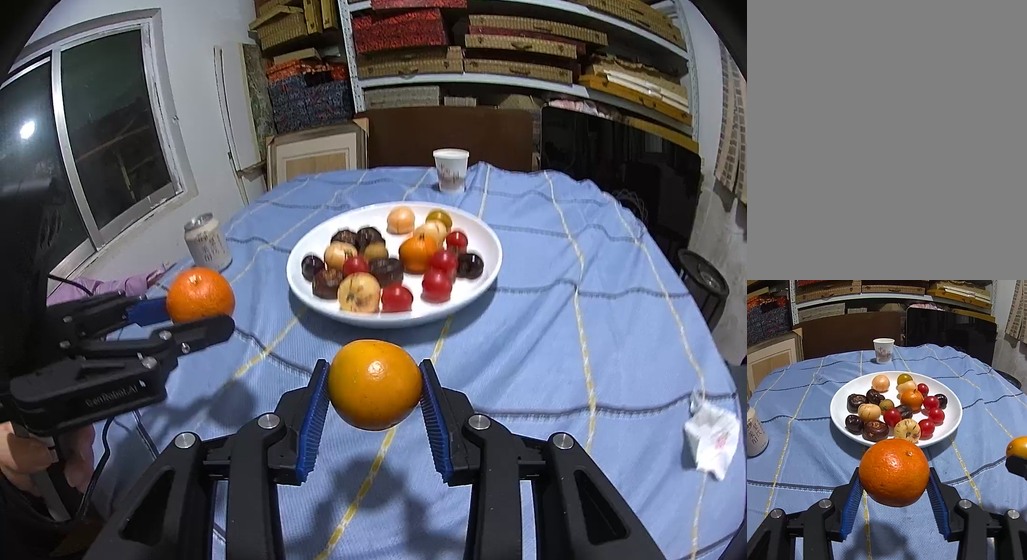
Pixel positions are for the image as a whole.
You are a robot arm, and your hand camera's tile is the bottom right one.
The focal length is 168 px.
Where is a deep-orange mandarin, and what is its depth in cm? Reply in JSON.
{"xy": [894, 472], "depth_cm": 9.3}
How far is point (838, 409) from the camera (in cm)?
30.9
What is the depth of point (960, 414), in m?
0.293
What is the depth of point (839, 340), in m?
1.165
